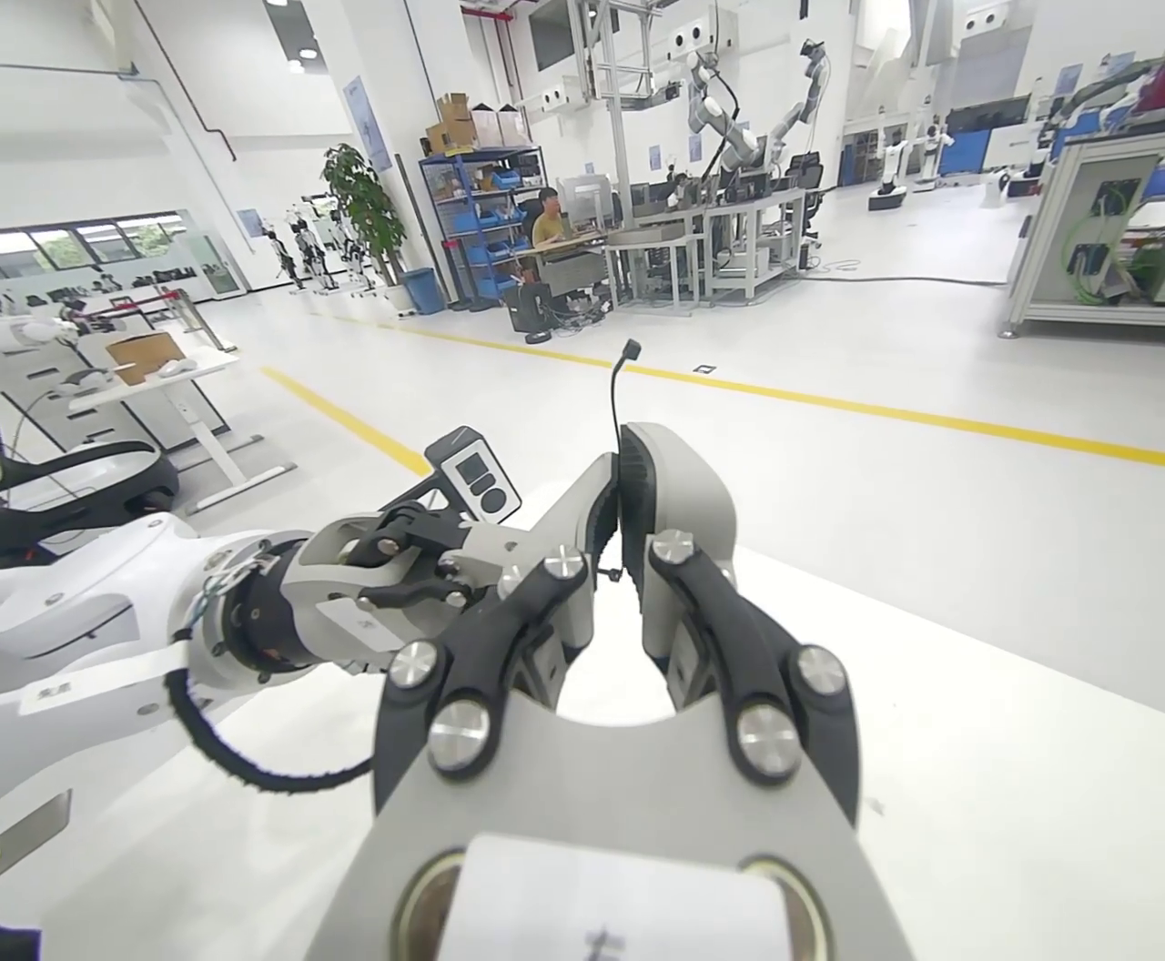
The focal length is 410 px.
Is the potted plant narrow enough for fingers limited to a 42 cm opening? -> No
The potted plant is the target. Which way does the white label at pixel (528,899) have to move in the image to reach it, right or left? -> Left
The white label is staying where it is; to get the potted plant there, must it go farther from the camera or closer to it? -> Closer
The white label doesn't move. Which direction in the frame, up or down, does the potted plant have to travel to reach it? -> Down
